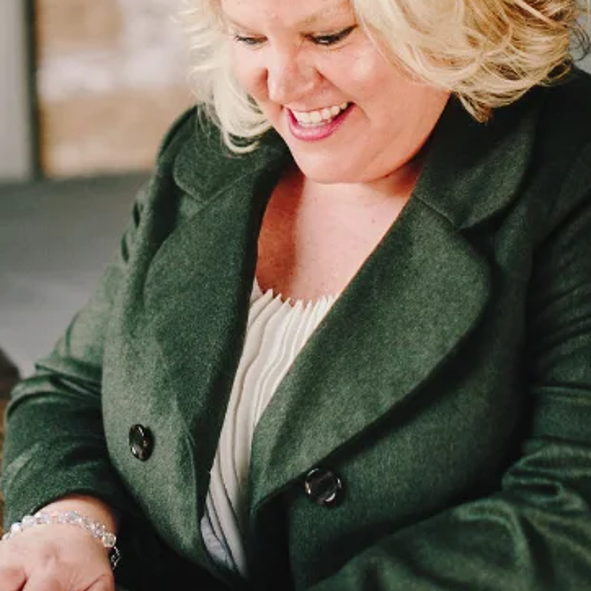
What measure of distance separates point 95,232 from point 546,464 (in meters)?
3.95

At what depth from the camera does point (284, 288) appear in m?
1.60

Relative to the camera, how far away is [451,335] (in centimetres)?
135

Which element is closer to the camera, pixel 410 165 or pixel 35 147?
pixel 410 165

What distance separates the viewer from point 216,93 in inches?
66.8

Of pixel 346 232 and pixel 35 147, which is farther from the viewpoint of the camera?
pixel 35 147

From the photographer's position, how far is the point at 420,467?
1.35 m

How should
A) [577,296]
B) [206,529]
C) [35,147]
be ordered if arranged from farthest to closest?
[35,147]
[206,529]
[577,296]

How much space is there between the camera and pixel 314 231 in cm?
163

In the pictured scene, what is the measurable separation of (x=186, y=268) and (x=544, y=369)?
43 cm

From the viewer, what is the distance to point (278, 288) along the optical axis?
1602 mm

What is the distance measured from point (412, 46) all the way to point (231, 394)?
40cm

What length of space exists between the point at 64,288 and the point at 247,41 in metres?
3.14

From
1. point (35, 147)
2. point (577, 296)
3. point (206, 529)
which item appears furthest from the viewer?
point (35, 147)

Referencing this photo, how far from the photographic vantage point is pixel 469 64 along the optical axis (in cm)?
141

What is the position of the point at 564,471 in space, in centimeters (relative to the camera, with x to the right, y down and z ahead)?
(23, 15, 127)

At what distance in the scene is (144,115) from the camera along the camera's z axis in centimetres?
604

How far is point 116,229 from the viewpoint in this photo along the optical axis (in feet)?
16.8

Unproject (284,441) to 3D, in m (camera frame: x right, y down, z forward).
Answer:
(-0.01, 0.14, 1.41)

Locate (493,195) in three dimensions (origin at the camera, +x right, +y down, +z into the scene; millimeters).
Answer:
(185, -94, 1395)

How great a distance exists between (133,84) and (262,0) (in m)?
4.71

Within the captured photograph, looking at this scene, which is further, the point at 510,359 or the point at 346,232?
the point at 346,232

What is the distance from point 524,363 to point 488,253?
11 centimetres
